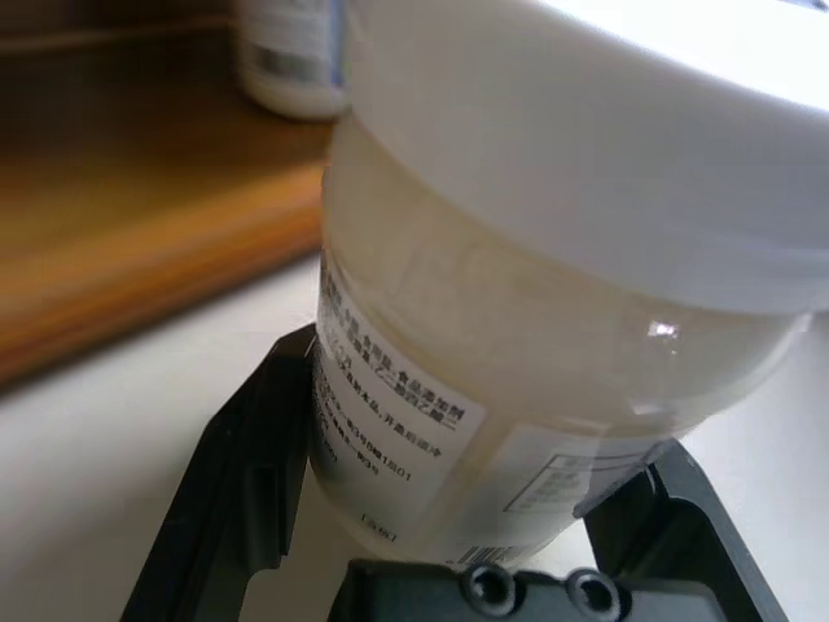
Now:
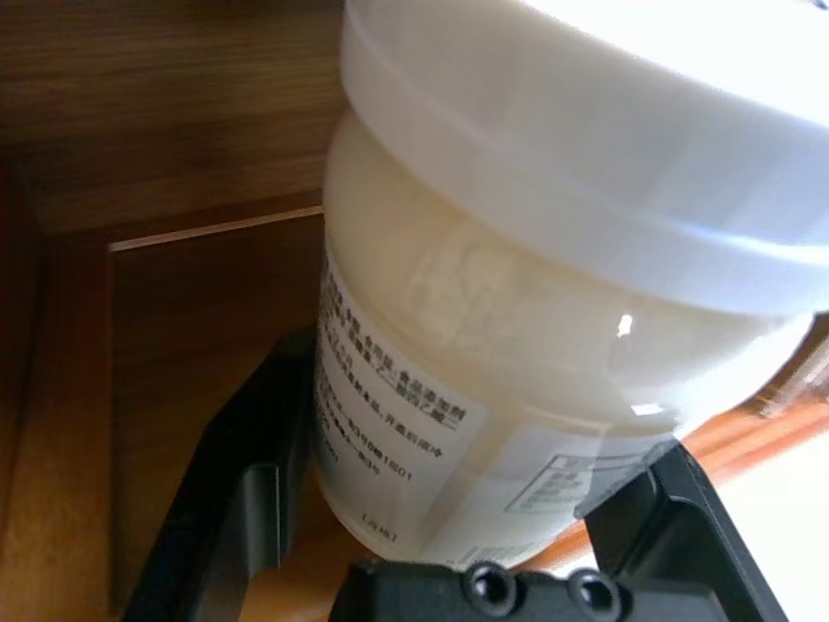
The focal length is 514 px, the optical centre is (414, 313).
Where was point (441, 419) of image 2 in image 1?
moved
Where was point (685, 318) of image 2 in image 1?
moved
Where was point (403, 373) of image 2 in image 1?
moved
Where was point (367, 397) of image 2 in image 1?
on the gripper
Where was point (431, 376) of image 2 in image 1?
moved
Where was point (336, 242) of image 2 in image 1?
on the gripper
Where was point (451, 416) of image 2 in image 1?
moved
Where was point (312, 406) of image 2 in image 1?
on the gripper
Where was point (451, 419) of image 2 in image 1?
moved
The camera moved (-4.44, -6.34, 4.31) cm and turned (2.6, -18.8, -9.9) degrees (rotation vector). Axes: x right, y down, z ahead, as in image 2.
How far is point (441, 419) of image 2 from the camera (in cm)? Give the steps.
In image 1: it moved, so can't triangulate
Depth ≈ 5.8 cm
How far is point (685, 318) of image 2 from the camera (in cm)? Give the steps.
In image 1: it moved, so can't triangulate
Depth ≈ 5.5 cm
